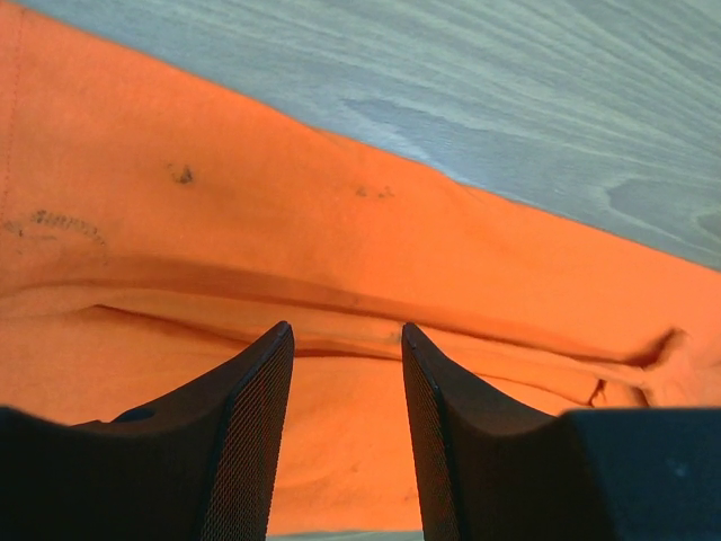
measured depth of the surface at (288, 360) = 13.4 cm
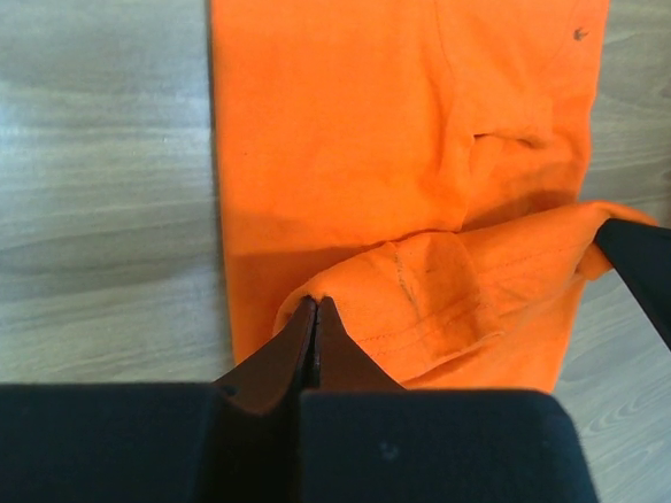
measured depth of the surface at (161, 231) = 16.7 cm
